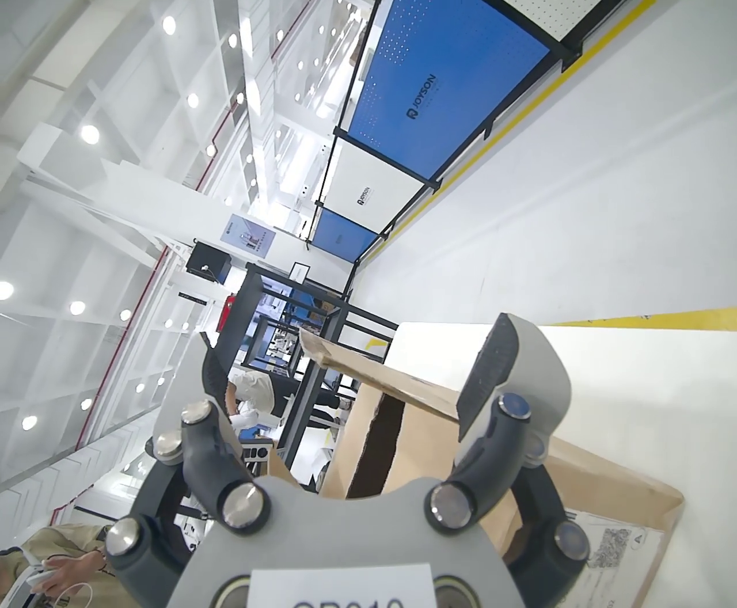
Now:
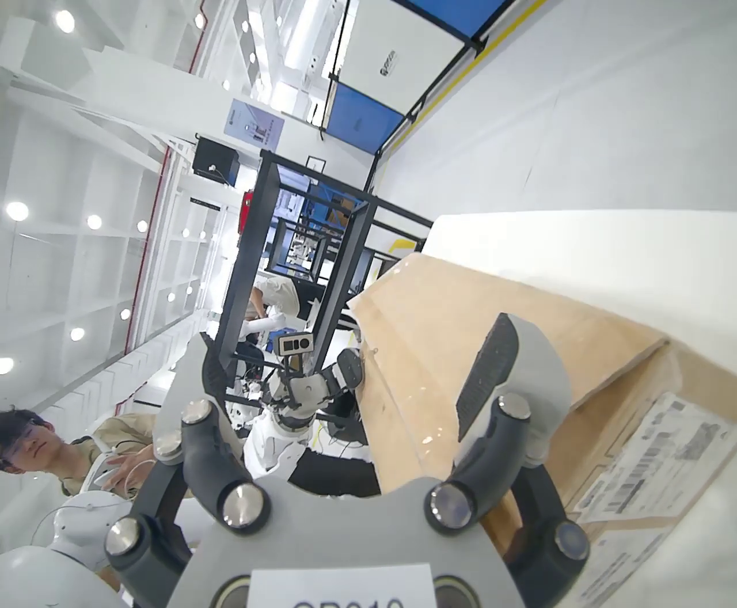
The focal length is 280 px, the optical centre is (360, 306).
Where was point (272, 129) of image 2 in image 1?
[264, 239]
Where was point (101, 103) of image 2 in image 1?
[110, 205]
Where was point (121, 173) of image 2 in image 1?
[113, 266]
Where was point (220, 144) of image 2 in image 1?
[215, 248]
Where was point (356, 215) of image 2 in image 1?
[331, 317]
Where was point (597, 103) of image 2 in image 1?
[533, 229]
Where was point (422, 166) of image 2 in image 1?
[396, 274]
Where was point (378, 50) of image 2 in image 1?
[355, 186]
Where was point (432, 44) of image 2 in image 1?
[398, 183]
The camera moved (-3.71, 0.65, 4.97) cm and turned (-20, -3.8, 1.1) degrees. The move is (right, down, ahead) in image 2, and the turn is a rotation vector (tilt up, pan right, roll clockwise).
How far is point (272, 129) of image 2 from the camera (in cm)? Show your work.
In image 1: (264, 239)
Lens distortion: too large to triangulate
Depth by eye: about 326.3 cm
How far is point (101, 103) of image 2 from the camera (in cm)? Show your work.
In image 1: (110, 205)
Lens distortion: too large to triangulate
Depth by eye: about 282.5 cm
